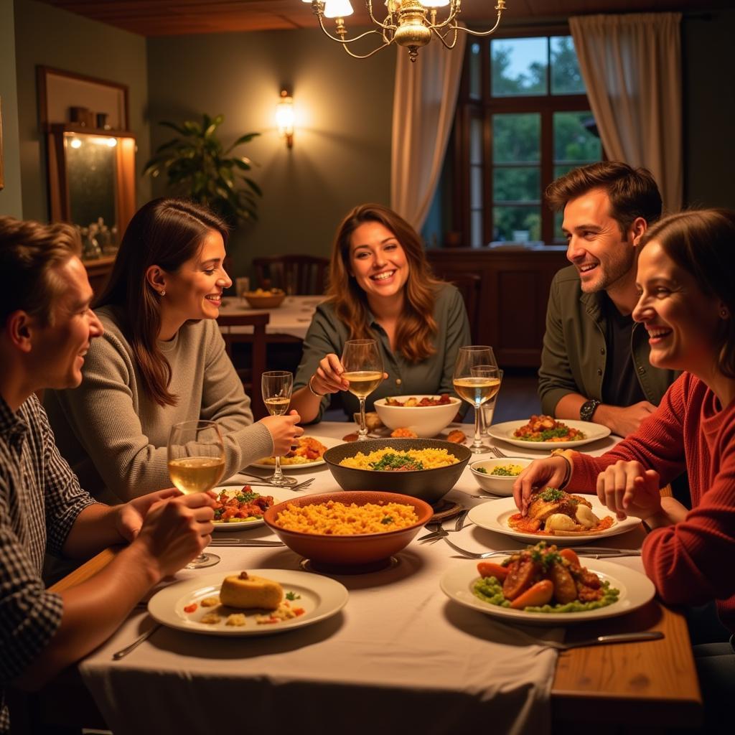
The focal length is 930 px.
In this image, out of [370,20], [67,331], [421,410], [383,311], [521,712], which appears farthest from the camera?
[370,20]

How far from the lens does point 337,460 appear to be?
1883 mm

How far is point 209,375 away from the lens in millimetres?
2461

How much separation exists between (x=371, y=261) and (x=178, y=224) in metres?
0.92

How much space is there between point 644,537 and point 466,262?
20.4 feet

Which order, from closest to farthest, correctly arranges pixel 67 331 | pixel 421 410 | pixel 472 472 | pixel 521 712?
1. pixel 521 712
2. pixel 67 331
3. pixel 472 472
4. pixel 421 410

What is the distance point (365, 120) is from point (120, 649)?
717 cm

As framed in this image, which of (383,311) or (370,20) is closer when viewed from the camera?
(383,311)

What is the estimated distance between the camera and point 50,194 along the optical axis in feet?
22.1

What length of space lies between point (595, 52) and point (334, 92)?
85.2 inches

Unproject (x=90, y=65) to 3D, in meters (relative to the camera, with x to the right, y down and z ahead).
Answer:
(-2.19, -2.39, 7.34)

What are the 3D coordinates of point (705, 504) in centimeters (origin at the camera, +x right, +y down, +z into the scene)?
(50, 20, 137)

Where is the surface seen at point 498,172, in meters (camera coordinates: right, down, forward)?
(1.16, -1.73, 8.22)

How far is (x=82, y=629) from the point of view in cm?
119

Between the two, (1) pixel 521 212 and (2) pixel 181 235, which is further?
(1) pixel 521 212

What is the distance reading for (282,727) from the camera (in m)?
1.14

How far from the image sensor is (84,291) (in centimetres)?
141

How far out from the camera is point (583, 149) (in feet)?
26.3

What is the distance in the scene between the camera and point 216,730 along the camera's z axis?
116 cm

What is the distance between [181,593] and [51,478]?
0.46m

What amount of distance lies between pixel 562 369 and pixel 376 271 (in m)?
0.67

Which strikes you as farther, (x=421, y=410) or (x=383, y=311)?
(x=383, y=311)

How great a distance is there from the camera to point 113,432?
1939mm
